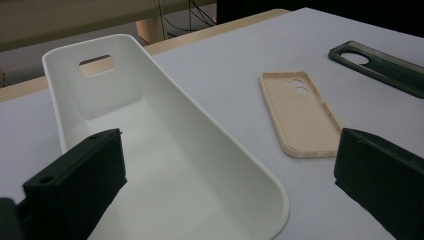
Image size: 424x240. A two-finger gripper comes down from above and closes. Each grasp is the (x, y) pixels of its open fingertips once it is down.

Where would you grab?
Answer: [[315, 107], [335, 106]]

